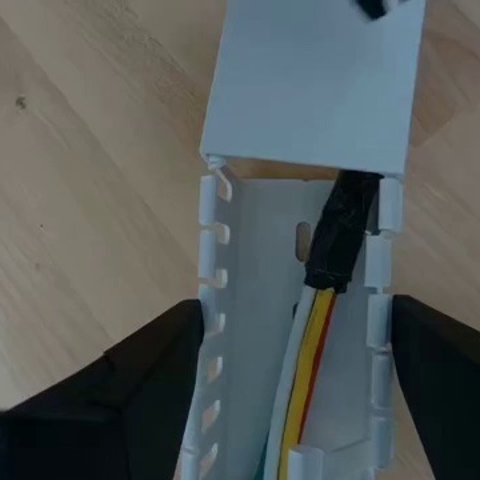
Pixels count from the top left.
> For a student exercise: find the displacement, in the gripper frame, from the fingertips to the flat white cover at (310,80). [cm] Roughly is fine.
Right 0 centimeters, up 6 centimeters and forward 1 centimeter.
